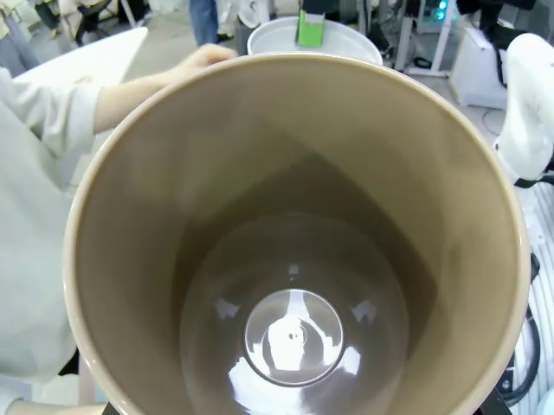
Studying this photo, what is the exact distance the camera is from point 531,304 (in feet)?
1.636

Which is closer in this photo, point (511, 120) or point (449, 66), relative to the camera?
point (511, 120)

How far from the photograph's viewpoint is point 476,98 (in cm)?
178.6

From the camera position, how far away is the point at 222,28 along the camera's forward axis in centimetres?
231.3

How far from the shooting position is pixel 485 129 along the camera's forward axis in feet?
5.734

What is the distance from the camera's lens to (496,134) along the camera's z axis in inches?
67.91

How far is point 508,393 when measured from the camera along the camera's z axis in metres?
0.411

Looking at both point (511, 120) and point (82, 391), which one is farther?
point (511, 120)

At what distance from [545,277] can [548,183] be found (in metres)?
0.285

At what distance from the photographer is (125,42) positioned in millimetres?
846

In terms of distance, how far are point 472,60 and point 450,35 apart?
33.54 inches

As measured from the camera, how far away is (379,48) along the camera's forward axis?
1789 mm

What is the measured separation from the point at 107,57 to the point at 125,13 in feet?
7.782

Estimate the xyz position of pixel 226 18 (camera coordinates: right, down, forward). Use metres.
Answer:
(-0.452, -1.711, 2.384)

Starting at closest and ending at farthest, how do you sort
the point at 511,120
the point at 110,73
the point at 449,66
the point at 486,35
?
1. the point at 511,120
2. the point at 110,73
3. the point at 486,35
4. the point at 449,66

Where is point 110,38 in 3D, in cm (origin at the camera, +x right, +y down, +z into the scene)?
(-59.3, -61.9, 88.4)

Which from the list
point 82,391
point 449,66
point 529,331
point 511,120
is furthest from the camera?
point 449,66

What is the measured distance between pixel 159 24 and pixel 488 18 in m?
2.763

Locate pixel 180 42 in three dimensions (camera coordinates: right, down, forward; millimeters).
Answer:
(-811, -1421, 2280)

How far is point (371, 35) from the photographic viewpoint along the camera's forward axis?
178.2cm

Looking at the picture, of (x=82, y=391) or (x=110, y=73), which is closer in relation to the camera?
(x=82, y=391)

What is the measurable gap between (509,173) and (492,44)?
1.561 meters

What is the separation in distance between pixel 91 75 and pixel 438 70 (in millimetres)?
2210
